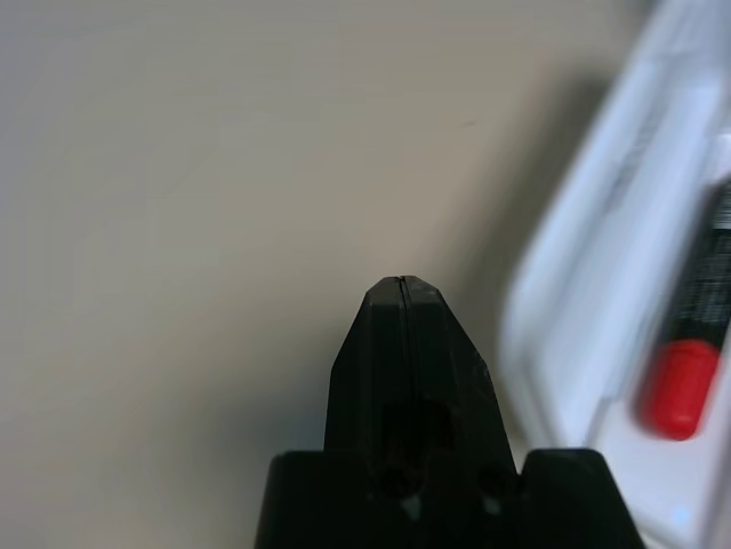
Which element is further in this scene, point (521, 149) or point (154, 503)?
point (521, 149)

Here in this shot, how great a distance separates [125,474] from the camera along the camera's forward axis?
0.153 metres

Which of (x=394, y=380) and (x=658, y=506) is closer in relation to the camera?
(x=394, y=380)

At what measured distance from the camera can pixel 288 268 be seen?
0.622ft

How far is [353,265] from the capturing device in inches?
7.47

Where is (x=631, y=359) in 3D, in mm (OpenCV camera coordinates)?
(95, 30, 161)

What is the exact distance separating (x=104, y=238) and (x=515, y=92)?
8.39 inches

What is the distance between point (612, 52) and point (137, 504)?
31.0cm

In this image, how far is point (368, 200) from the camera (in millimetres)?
205

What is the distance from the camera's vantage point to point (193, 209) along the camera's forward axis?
0.204 m

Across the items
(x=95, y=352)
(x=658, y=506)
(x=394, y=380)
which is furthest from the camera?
(x=95, y=352)

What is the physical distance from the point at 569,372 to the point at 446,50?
0.187m

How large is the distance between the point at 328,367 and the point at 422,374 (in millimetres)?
97

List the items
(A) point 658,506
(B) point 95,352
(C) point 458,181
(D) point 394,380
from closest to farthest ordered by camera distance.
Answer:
(D) point 394,380 < (A) point 658,506 < (B) point 95,352 < (C) point 458,181

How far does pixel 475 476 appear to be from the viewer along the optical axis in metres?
0.061

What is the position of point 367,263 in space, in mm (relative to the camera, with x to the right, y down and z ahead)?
(1, -5, 190)

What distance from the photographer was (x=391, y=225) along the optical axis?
199 mm

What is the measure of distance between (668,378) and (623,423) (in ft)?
0.077

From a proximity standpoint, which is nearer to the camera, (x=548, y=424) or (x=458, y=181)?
(x=548, y=424)

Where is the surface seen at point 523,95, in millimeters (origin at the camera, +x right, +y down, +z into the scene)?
(83, -94, 235)

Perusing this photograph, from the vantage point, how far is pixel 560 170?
0.212 meters

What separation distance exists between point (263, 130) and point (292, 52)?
6.1 centimetres

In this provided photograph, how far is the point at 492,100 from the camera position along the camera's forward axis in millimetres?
234
